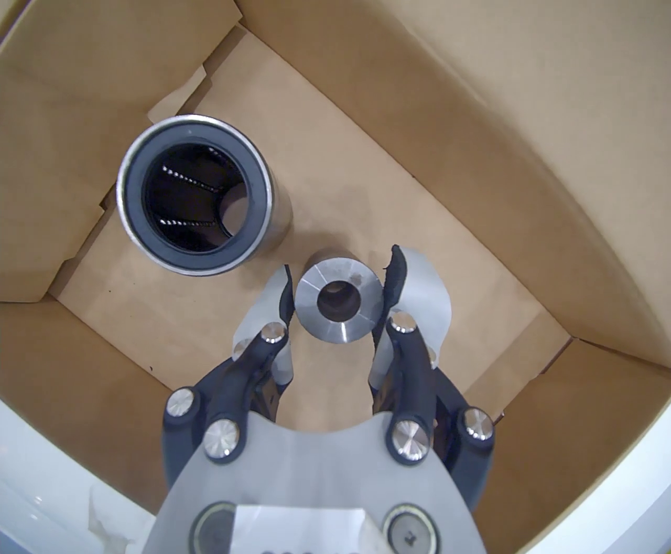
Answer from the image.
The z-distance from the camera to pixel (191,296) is 0.155 m.
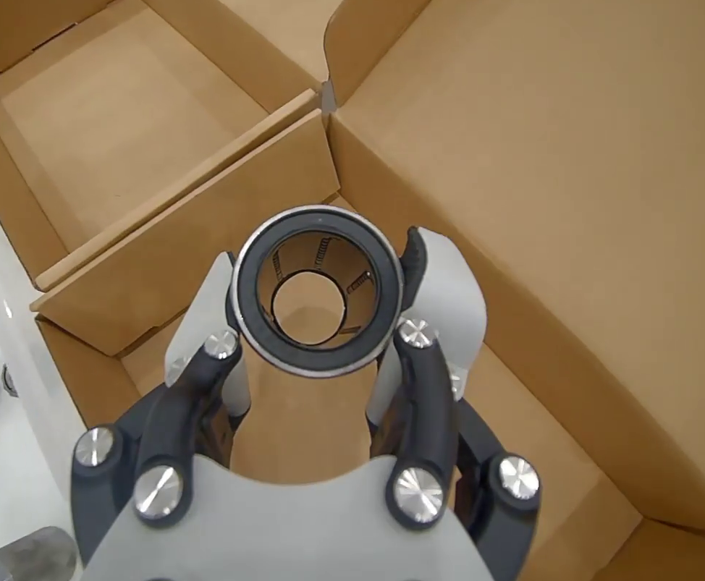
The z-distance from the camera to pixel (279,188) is 0.220 m.
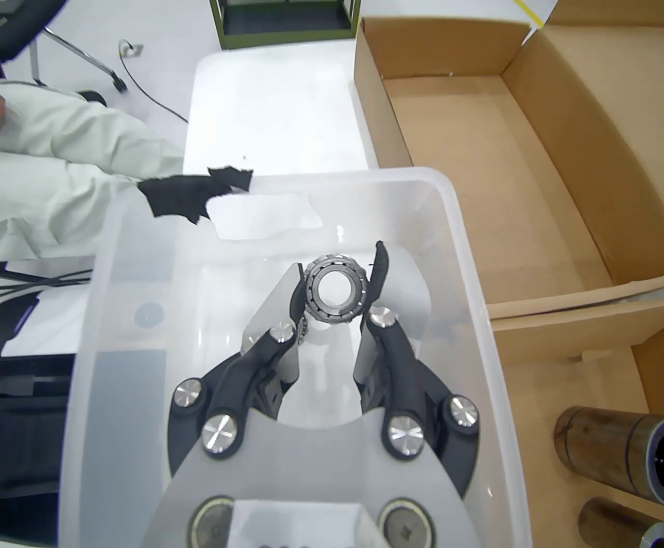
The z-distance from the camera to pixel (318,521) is 0.043 m.
